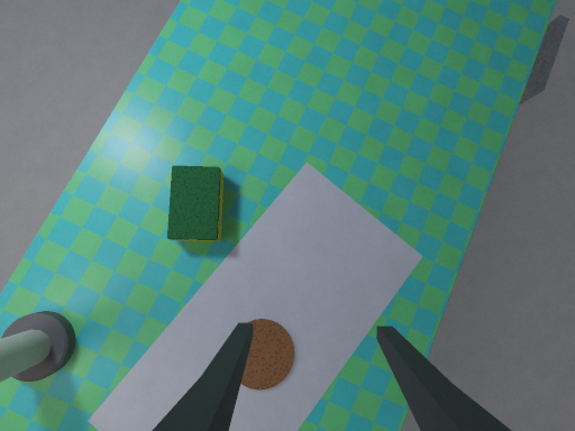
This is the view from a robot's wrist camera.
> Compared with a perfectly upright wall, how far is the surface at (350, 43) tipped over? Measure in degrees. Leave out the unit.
90
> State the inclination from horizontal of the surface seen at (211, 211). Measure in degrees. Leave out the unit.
1
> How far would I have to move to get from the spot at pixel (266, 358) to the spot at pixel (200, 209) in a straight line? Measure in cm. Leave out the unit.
24.1
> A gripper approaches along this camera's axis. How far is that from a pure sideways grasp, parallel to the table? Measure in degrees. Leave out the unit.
81
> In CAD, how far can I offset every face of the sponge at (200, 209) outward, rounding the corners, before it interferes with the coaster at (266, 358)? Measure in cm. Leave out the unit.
13.0
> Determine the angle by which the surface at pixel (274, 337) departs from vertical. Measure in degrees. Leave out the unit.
90
